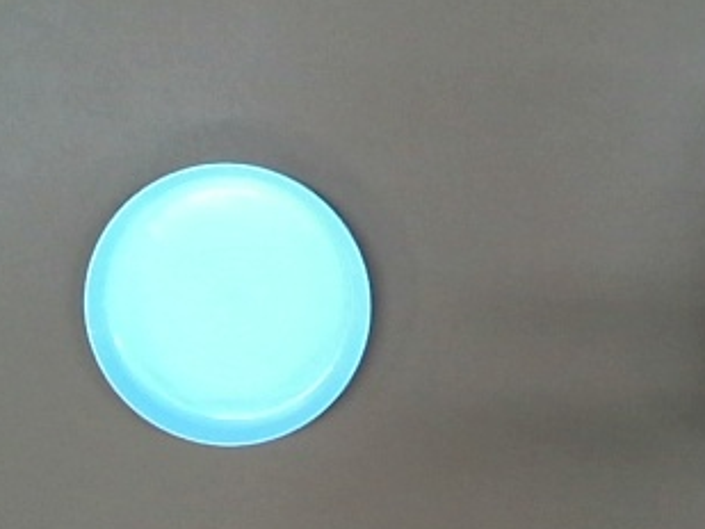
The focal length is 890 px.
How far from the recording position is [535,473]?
1.986ft

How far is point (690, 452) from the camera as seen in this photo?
1.977 ft

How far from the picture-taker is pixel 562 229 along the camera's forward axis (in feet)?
1.937

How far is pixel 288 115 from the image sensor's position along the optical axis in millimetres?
586

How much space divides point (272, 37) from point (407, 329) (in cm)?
21.1

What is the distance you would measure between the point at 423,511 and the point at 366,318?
0.479 feet

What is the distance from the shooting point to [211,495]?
60.9cm

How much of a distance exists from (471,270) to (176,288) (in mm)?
196

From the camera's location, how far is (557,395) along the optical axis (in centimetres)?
60.0

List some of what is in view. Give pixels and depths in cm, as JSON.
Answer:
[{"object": "blue plate", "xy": [231, 304], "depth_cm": 59.3}]

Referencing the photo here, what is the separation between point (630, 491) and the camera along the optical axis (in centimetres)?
60.6

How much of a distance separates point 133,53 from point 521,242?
0.928ft

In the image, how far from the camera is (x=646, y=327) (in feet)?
1.954

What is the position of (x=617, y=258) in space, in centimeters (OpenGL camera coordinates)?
(18.0, 0.4, -59.2)

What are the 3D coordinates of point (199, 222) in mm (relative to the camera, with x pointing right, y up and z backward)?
(-100, 27, -588)
